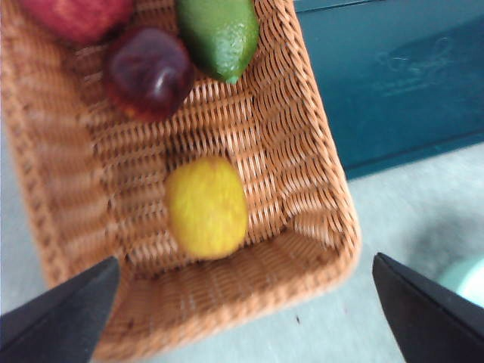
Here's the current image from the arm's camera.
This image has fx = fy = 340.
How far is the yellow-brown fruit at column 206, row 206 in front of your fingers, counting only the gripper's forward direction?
Still 9.9 cm.
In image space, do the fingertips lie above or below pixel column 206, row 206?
The fingertips appear below pixel column 206, row 206 in the picture.
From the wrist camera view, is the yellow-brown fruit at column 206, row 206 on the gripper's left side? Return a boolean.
True
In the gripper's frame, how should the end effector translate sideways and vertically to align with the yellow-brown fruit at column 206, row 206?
Shift 2.8 cm left and 2.3 cm down.
